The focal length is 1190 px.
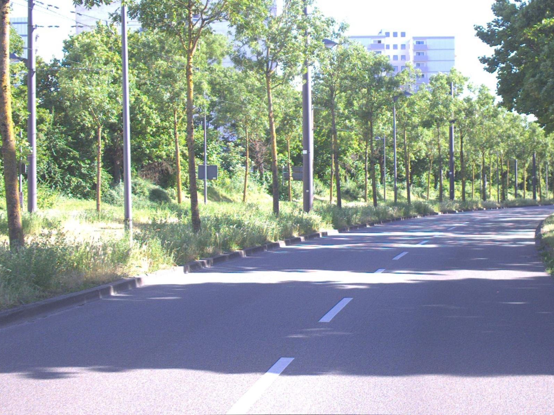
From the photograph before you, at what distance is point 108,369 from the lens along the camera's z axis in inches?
394

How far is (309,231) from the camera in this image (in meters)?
33.7

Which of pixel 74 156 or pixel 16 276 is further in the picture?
pixel 74 156

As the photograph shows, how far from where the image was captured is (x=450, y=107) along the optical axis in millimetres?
73921

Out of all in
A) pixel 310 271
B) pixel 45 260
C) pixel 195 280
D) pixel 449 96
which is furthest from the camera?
pixel 449 96

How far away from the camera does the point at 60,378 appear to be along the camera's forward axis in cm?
961

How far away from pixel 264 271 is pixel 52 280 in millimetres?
6467

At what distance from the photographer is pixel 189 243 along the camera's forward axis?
21267mm

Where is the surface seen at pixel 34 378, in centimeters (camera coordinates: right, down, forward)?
(-195, 136, 955)

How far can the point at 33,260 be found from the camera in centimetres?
1451

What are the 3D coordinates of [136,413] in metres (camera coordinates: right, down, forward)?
(-0.96, 1.40, 8.15)

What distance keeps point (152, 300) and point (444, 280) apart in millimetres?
5985

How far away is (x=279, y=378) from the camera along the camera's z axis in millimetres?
9608

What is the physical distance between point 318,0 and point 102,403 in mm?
27346

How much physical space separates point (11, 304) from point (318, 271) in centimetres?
878

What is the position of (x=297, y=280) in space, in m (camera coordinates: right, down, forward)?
(0.33, 1.19, 19.45)

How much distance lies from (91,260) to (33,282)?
2397 mm

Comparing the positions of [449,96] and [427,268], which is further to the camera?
[449,96]

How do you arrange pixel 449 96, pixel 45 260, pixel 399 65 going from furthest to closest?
pixel 449 96
pixel 399 65
pixel 45 260

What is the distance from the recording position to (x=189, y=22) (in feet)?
89.9

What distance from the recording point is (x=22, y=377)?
9581 millimetres

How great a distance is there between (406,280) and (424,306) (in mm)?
4159

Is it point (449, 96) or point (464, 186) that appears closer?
point (449, 96)
